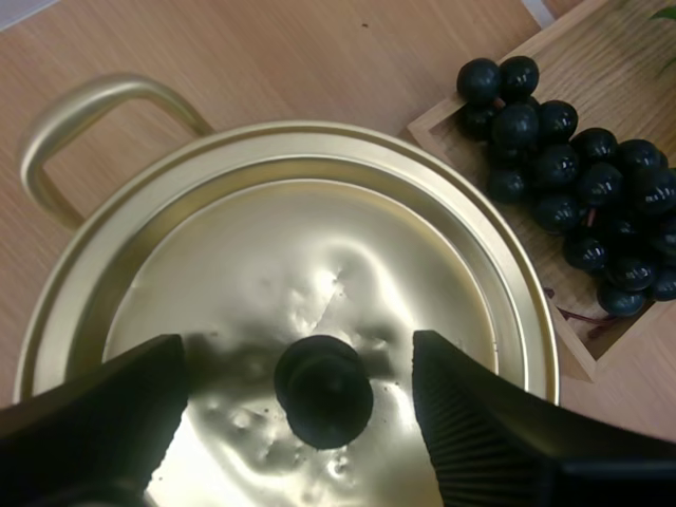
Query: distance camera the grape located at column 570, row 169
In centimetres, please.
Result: Around 18.5 cm.
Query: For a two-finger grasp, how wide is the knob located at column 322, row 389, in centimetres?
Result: 2.4 cm wide.
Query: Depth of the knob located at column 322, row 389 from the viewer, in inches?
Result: The depth is 4.1 in.
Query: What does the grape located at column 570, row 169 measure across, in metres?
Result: Somewhere near 0.019 m.
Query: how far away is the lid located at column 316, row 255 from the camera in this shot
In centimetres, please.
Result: The camera is 13.7 cm from the lid located at column 316, row 255.
